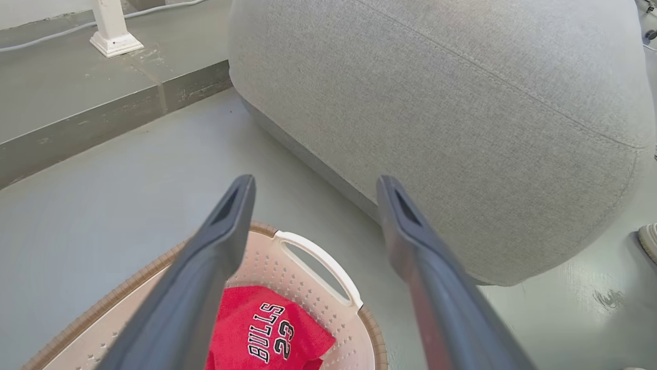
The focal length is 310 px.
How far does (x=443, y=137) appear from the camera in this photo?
1.042 ft

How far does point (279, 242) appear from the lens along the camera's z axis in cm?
32.0

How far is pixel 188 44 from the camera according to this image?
1.972 ft

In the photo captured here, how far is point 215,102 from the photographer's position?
62.0 cm

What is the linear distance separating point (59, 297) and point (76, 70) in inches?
14.97

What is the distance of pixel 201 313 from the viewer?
0.214 ft

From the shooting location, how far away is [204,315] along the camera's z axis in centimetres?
6.7

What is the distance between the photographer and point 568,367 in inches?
18.69

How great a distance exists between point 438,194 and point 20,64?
0.69m

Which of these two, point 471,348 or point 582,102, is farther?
point 582,102

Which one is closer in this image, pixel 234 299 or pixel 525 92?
pixel 525 92

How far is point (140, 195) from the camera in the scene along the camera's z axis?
0.45m

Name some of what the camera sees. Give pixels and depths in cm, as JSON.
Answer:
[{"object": "basket", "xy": [343, 366], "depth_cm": 33.3}]

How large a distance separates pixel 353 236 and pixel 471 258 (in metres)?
0.19

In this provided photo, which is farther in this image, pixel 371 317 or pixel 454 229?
pixel 454 229

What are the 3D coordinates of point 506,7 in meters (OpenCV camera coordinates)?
(0.196, -0.195, 0.332)

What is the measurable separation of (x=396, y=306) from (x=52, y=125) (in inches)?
22.49

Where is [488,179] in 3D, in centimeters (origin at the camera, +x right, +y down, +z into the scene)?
(15.7, -0.6, 31.3)
